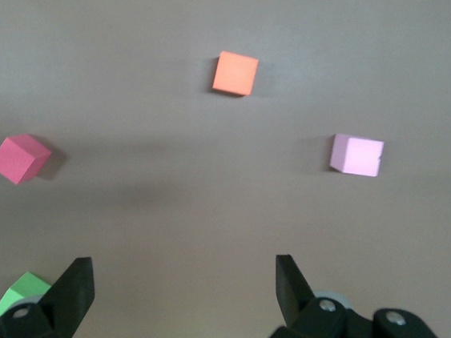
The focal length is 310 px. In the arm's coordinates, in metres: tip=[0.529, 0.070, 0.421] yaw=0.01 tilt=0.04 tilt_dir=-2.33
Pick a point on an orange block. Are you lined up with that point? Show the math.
Orange block: at (235, 74)
Spot straight below the gripper: (204, 146)
Error right in the picture ~ 0.052 m
Error up in the picture ~ 0.127 m
Picture right, in the arm's axes = (cos(yaw), sin(yaw)) = (cos(0.01), sin(0.01)) = (1.000, 0.010)
Picture up, in the arm's axes = (-sin(yaw), cos(yaw)) = (-0.010, 1.000)
Move = error right * picture right + error up * picture up = 0.052 * (1.000, 0.010) + 0.127 * (-0.010, 1.000) = (0.051, 0.128) m
Target = tip + move = (0.529, 0.070) + (0.051, 0.128) = (0.580, 0.198) m
Length of the move = sqrt(0.051**2 + 0.128**2) = 0.138 m
Lined up (within 0.02 m)? 0.138 >= 0.02, so no
